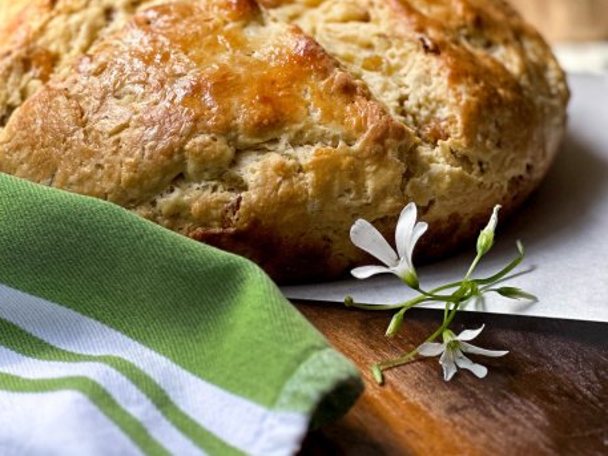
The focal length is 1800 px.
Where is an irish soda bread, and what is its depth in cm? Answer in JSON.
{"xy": [249, 88], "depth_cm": 48.3}
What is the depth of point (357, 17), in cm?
52.4
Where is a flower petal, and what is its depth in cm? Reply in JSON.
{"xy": [405, 229], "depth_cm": 46.7}
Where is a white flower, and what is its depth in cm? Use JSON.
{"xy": [458, 352], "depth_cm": 45.4}
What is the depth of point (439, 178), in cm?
48.7
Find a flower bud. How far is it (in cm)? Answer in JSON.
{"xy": [488, 233], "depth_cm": 46.5}
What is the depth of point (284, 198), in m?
0.475
